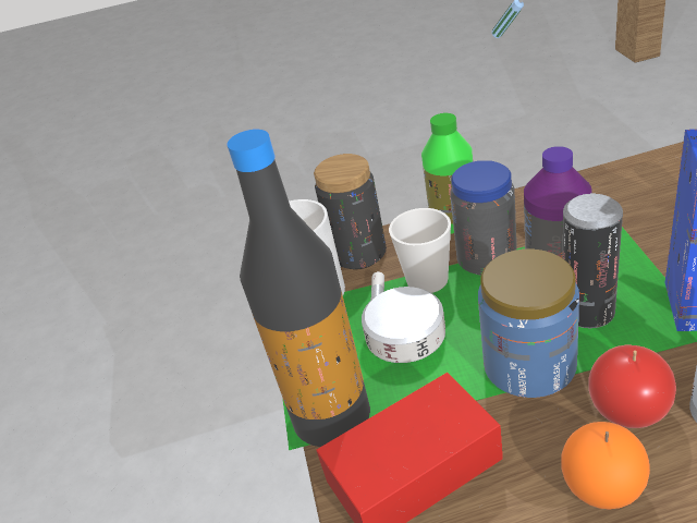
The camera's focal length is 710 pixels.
Query: Give me the range from the camera to the jar at (482,214). In inches, please. Number only.
Result: 29.1
Query: Please tell me whether the surface at (567,466) or the can at (403,325) is farther from the camera.
Result: can at (403,325)
Query: How far is the surface at (369,207) from where the picture was taken? In inches, please. Number only.
Result: 31.5
Query: How much distance separates the camera from the surface at (167,234)? In inches, please. Number only.
Result: 97.4
Query: Which is nearer in depth, the surface at (413,186) or the surface at (499,469)?
Result: surface at (499,469)
Query: Does the surface at (657,332) fall at a range of less than 19 inches from the camera? Write 1 for yes and 0 for no.
Result: 0
